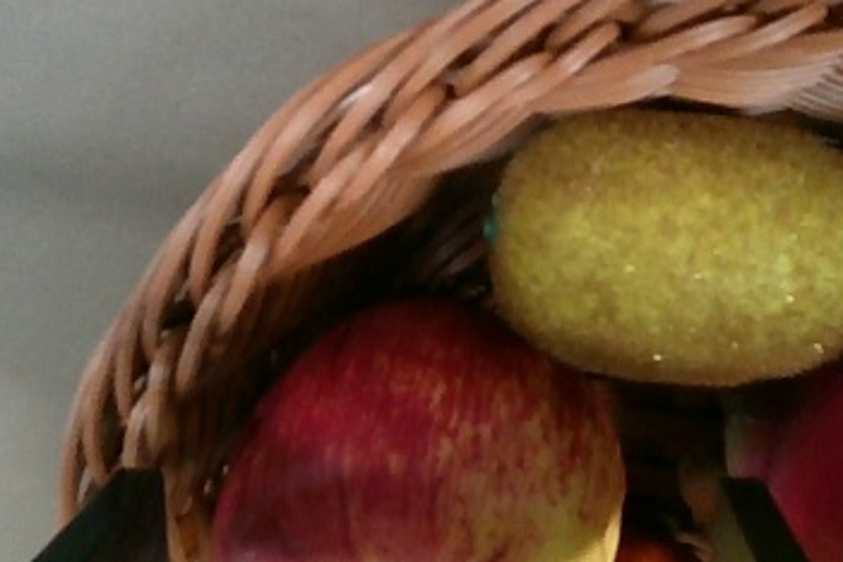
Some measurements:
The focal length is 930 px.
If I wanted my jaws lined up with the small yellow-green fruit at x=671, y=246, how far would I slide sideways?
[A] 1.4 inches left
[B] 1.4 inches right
[B] 1.4 inches right
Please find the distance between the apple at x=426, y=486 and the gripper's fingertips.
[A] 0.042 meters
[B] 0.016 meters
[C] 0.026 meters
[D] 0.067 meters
[C] 0.026 meters
